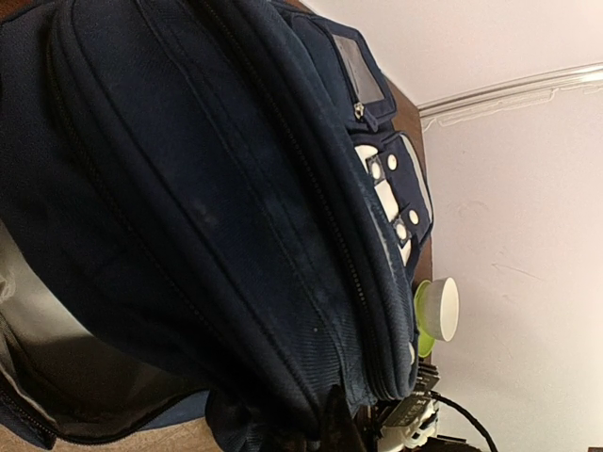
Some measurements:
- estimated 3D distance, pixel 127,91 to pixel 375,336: 10.7 centimetres
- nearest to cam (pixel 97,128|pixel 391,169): pixel 97,128
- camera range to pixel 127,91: 7.2 centimetres
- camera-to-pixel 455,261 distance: 69.0 centimetres
